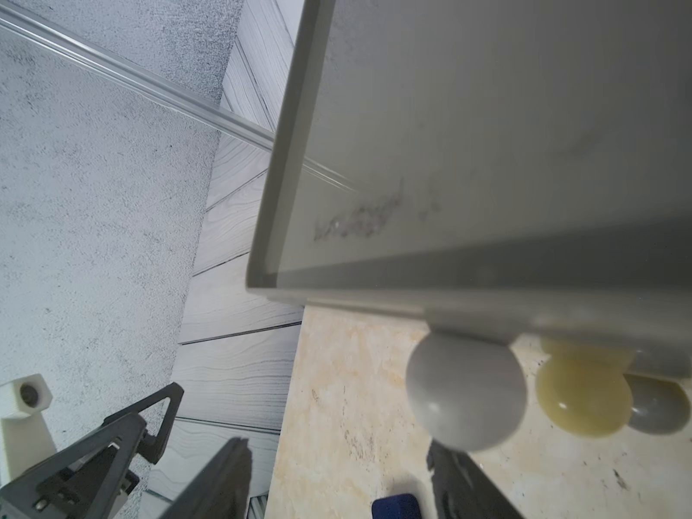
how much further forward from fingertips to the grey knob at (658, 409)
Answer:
3.4 cm
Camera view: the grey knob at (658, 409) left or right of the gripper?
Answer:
right
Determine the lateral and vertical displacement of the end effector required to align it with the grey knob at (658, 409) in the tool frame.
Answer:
right 14.7 cm / down 2.4 cm
